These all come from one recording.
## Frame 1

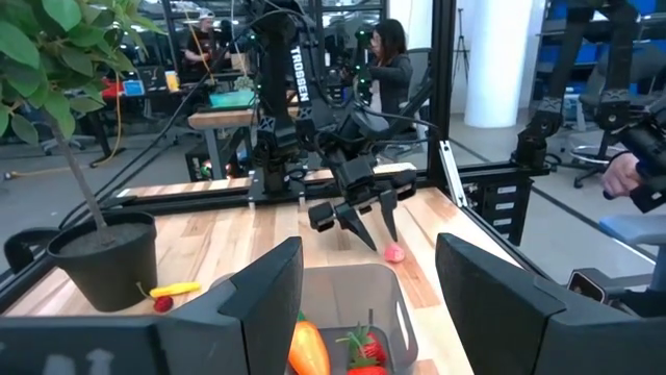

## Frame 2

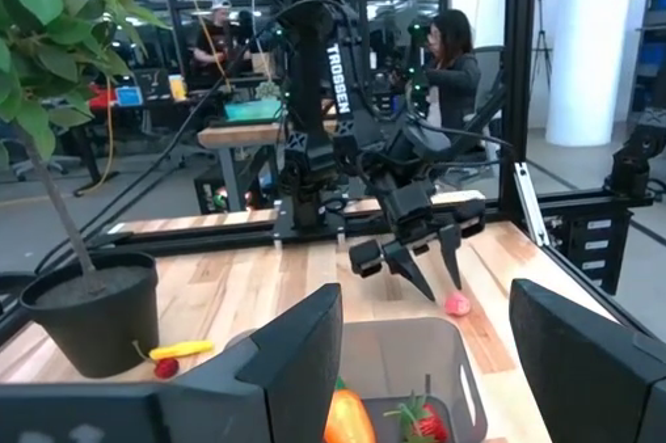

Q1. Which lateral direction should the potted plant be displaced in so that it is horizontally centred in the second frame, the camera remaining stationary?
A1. Right.

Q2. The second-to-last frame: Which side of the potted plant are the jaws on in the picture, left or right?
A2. Right.

